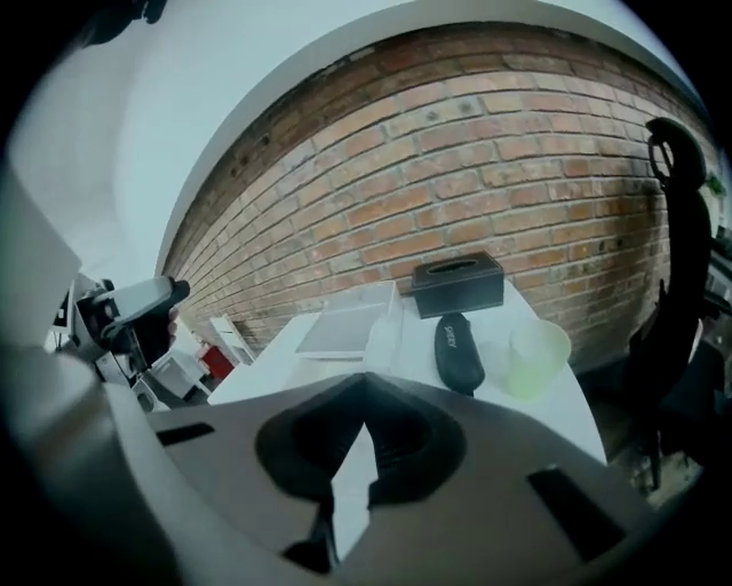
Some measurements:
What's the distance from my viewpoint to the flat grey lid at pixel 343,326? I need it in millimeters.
That's 363 millimeters.

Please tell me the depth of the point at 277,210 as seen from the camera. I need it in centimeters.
Close to 49.9 centimeters.

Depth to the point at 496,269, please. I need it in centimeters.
It's roughly 30.6 centimeters from the lens.

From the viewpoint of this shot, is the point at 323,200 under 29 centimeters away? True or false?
false

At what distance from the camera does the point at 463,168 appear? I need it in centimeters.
Somewhere near 32.0 centimeters.

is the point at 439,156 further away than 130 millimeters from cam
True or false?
true

